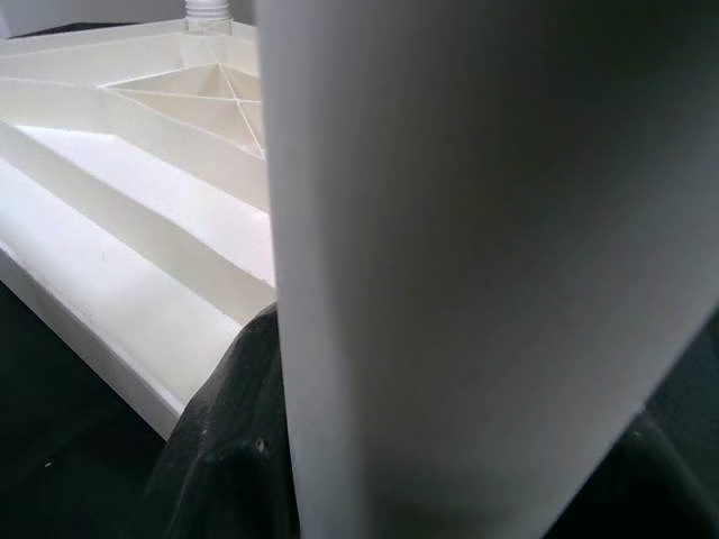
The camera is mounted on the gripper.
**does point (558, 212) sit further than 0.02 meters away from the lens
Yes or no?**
yes

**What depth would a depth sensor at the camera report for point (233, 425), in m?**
0.057

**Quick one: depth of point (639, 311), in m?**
0.053

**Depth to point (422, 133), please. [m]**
0.044

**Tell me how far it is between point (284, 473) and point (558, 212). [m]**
0.046

